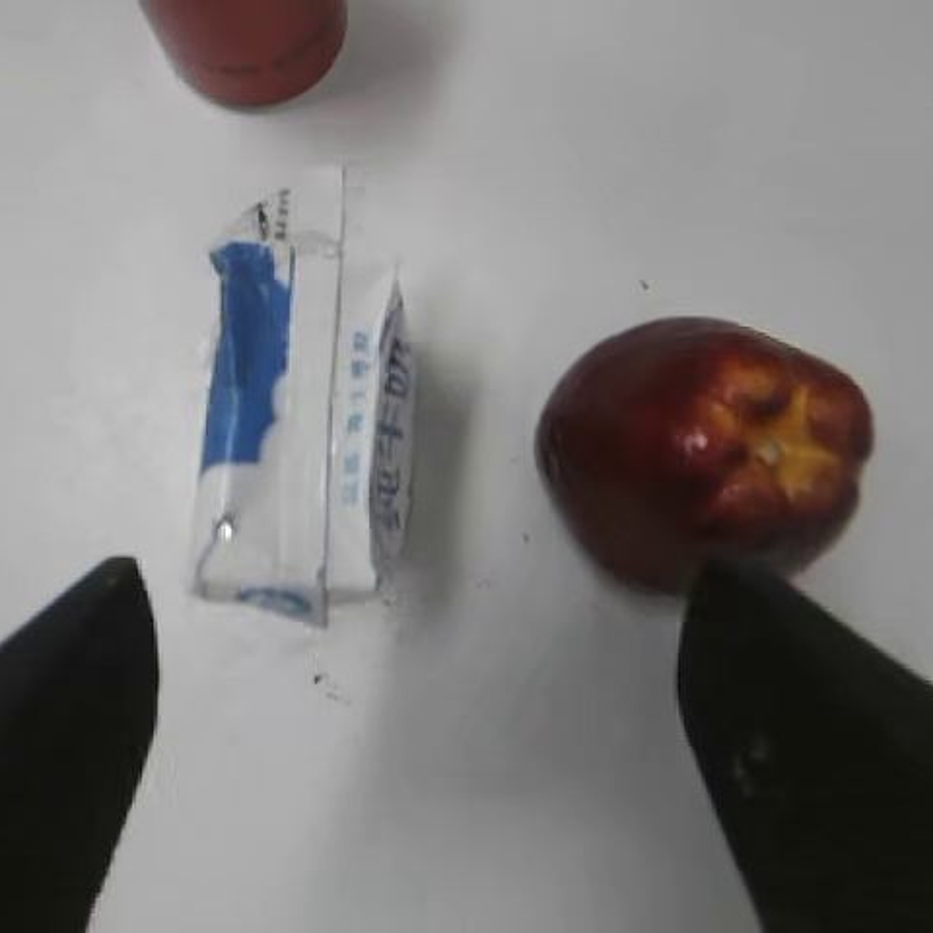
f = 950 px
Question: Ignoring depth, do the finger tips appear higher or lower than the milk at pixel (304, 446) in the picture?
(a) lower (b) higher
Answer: a

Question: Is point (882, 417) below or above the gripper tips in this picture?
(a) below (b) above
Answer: b

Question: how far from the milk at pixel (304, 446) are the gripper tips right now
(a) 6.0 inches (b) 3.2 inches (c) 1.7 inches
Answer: c

